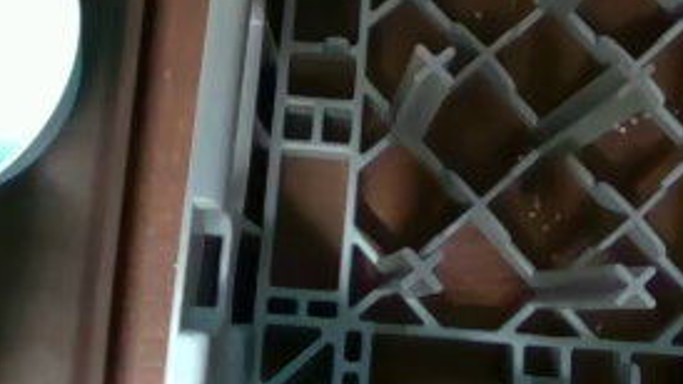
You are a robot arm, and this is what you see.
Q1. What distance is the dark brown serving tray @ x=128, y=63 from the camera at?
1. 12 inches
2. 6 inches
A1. 1. 12 inches

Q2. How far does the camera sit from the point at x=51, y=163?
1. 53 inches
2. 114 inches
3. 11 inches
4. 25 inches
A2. 3. 11 inches

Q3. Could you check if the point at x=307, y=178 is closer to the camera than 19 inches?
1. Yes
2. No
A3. 1. Yes

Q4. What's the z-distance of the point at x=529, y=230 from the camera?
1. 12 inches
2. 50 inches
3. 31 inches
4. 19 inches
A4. 1. 12 inches

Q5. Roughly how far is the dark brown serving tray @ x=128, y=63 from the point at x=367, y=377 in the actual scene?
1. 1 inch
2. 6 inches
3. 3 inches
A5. 2. 6 inches

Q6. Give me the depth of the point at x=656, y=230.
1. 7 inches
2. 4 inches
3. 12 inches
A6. 3. 12 inches

